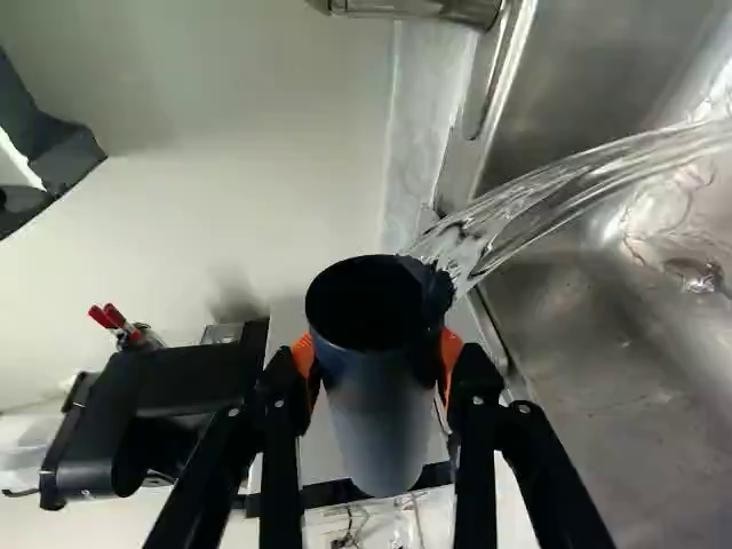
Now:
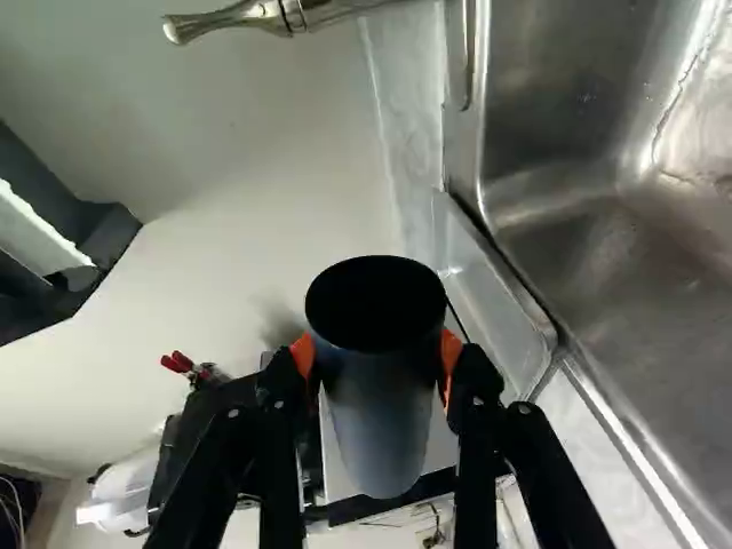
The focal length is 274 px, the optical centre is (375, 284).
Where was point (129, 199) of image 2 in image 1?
[98, 126]
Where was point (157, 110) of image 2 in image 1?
[158, 40]
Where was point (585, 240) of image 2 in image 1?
[546, 286]
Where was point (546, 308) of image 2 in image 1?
[502, 338]
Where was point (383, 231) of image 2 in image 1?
[366, 231]
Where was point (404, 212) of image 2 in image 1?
[389, 218]
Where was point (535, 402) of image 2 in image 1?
hidden
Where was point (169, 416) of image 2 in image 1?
[82, 373]
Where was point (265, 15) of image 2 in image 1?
out of view
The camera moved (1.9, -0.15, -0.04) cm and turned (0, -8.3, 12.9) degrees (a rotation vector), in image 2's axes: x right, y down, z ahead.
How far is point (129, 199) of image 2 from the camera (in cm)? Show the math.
Same point in image 1: (98, 126)
Lens distortion: too large to triangulate
Depth ≈ 43.4 cm
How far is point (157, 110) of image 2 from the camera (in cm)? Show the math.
Same point in image 1: (158, 40)
Lens distortion: too large to triangulate
Depth ≈ 36.4 cm
